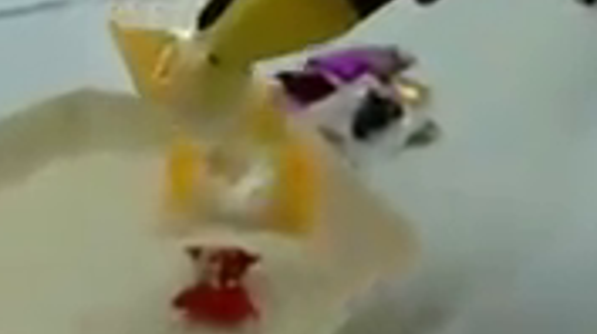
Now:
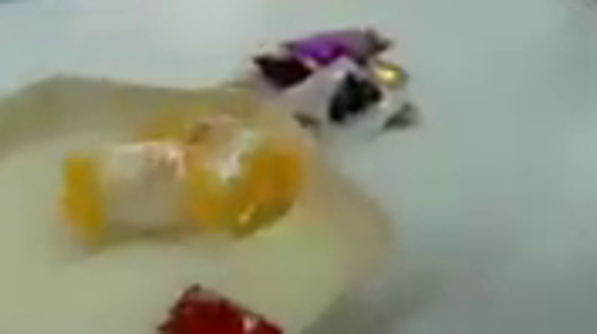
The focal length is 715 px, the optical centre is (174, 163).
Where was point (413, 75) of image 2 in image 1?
[434, 93]
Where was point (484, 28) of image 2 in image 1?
[504, 45]
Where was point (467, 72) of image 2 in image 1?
[487, 89]
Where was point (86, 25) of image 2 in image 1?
[109, 37]
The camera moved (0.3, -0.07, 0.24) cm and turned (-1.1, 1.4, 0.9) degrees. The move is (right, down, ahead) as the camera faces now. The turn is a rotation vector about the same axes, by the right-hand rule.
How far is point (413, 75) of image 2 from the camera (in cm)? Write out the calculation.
In image 1: (434, 93)
Lens distortion: too large to triangulate
Estimated depth ≈ 49.9 cm
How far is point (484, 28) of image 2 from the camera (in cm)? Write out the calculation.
In image 1: (504, 45)
Lens distortion: too large to triangulate
Estimated depth ≈ 61.2 cm
